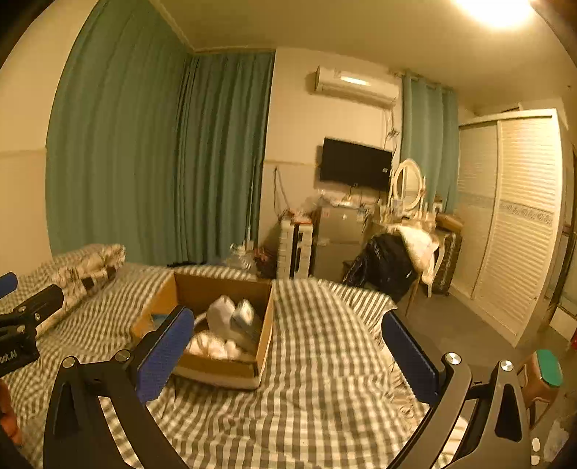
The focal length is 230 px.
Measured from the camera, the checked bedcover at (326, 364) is 0.34 metres away.
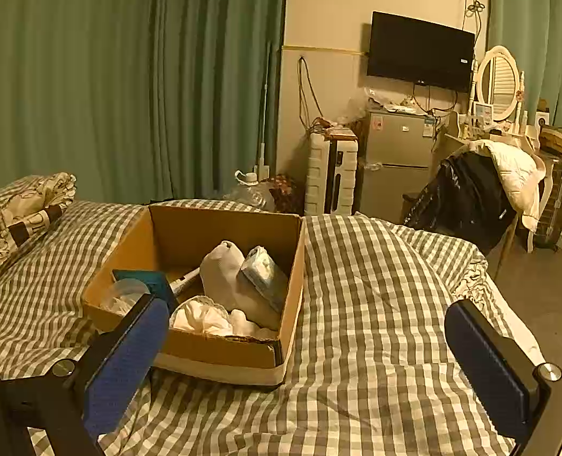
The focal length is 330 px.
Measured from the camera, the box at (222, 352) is 0.29 metres away.
